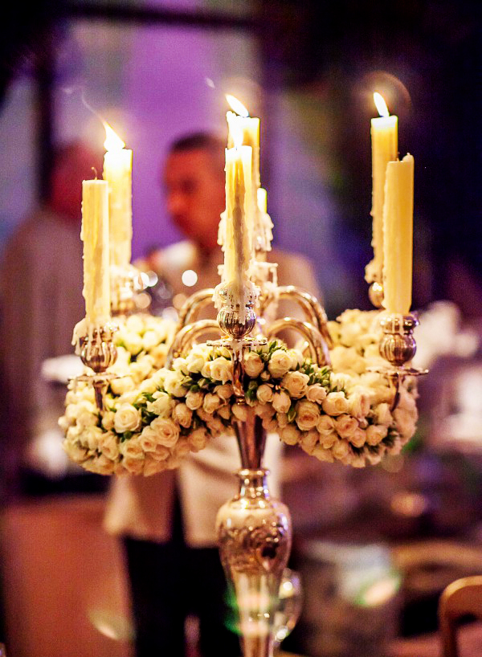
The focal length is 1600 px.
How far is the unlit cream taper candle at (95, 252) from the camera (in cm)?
136.0
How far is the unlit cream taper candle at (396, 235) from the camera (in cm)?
138.0
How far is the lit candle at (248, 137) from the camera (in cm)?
144.3
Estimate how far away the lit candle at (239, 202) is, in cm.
130.1
